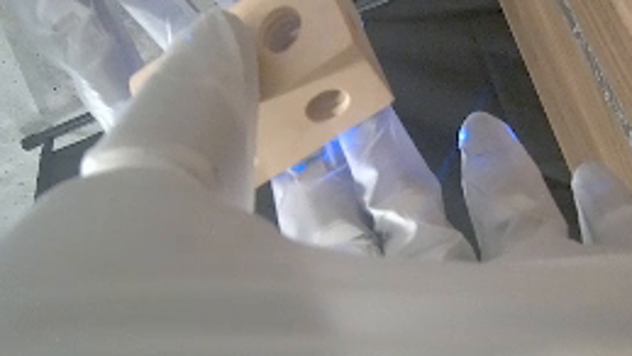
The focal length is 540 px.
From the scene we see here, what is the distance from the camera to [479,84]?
68.9cm

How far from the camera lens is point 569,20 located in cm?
36.5

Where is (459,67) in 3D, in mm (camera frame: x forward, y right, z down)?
(717, 197, -138)

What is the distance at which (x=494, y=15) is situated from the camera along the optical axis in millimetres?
738

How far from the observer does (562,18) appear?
38.3 centimetres

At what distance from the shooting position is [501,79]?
2.225 ft

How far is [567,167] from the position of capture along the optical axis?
22.61 inches

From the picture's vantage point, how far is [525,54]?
0.64 m

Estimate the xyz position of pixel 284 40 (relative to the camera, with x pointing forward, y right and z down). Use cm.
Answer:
(14.3, -0.7, -3.2)

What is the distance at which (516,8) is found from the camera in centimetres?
59.6

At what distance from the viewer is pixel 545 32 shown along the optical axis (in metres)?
0.46
